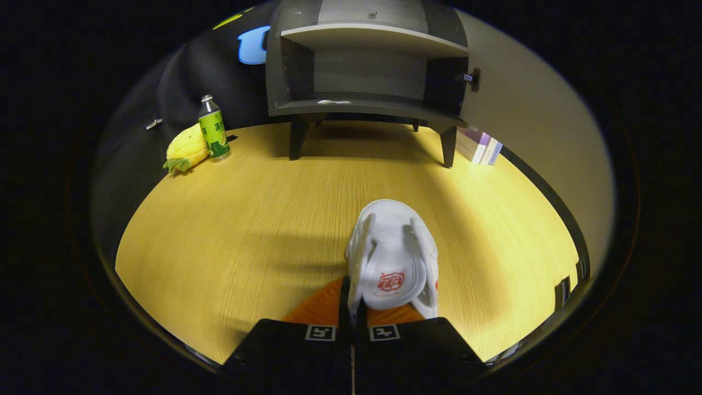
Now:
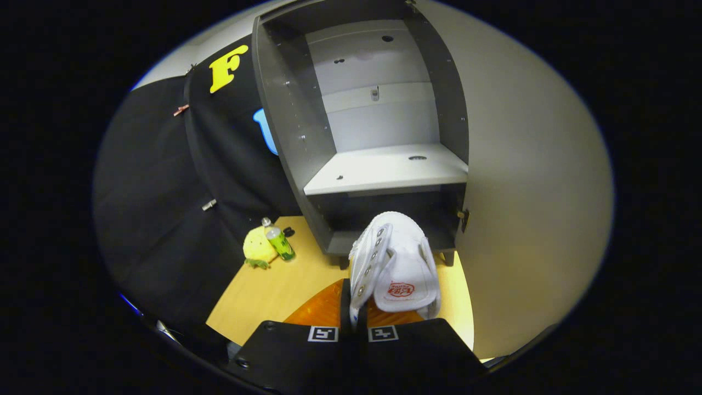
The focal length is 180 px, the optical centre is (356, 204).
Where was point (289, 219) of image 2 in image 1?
[237, 130]
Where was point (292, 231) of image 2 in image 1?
[234, 137]
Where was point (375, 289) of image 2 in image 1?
on the gripper
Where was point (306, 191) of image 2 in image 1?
[282, 32]
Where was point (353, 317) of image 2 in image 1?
on the gripper
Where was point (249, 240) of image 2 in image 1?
[178, 137]
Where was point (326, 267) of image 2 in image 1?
[267, 160]
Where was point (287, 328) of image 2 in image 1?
on the gripper
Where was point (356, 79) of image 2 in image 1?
out of view
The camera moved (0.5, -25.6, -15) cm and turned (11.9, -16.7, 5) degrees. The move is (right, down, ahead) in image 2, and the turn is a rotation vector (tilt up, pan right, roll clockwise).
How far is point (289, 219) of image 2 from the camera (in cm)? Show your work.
In image 1: (237, 130)
Lens distortion: too large to triangulate
Depth by eye ≈ 84.7 cm
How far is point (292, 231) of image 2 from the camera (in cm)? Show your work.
In image 1: (234, 137)
Lens distortion: too large to triangulate
Depth by eye ≈ 74.9 cm
